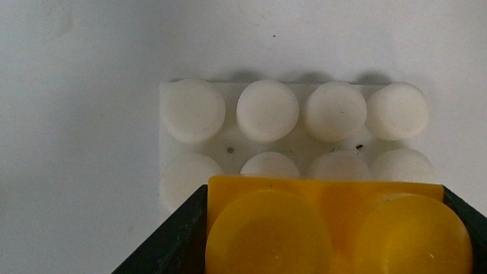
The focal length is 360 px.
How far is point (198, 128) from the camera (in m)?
0.147
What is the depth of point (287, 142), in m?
0.167
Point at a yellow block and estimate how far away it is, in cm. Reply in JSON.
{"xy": [327, 250], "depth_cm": 7.5}
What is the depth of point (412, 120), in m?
0.168
